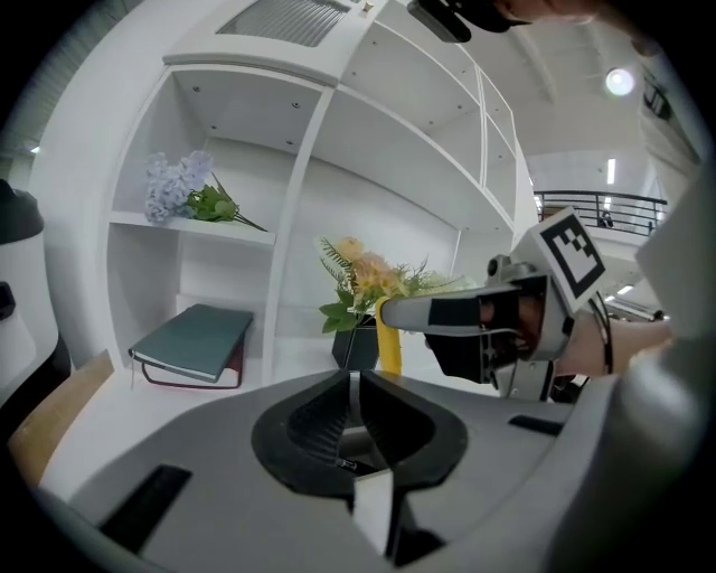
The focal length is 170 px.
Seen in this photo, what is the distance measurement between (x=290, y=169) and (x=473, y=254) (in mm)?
727

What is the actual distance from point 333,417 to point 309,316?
0.420 m

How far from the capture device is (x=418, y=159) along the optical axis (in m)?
0.310

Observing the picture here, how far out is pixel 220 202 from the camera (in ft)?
0.596

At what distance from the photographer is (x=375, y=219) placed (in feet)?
1.680

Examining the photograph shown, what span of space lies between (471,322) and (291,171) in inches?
19.53

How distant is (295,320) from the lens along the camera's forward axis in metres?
0.462

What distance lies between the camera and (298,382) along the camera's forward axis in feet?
0.266

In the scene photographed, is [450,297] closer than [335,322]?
Yes

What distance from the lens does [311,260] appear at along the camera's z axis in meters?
0.459

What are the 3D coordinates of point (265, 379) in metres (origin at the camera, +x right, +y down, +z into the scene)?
(-0.144, 0.147, 0.227)

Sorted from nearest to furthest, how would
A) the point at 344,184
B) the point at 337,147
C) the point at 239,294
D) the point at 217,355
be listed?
1. the point at 217,355
2. the point at 337,147
3. the point at 239,294
4. the point at 344,184

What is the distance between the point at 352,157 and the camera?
36.2cm

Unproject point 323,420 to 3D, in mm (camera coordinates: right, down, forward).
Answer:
(-17, 66, 70)

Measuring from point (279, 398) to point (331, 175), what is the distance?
0.516 metres

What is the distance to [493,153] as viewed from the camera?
463mm

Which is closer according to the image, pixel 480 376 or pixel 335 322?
pixel 480 376
